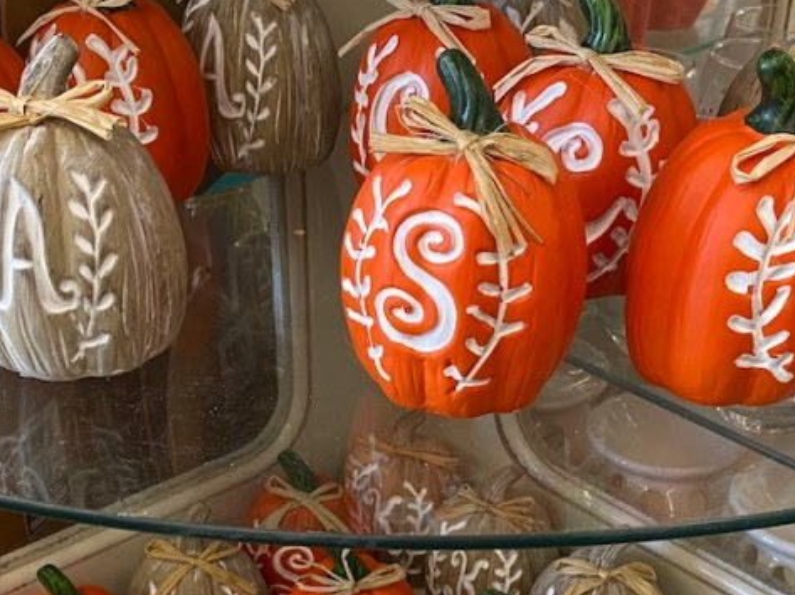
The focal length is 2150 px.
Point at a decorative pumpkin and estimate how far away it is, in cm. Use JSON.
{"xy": [463, 259], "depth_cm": 86.6}
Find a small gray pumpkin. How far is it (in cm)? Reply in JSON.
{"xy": [64, 241], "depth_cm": 88.9}
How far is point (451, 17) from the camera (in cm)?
105.5
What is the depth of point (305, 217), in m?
1.176
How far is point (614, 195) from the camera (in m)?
0.962
